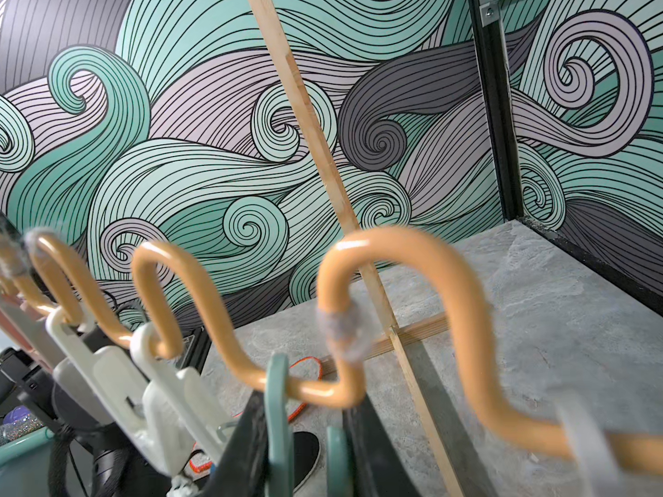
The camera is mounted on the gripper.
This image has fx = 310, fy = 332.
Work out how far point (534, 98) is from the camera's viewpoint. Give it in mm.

540 mm.

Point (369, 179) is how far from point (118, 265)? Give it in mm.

618 mm.

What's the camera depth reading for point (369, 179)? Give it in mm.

662 mm.

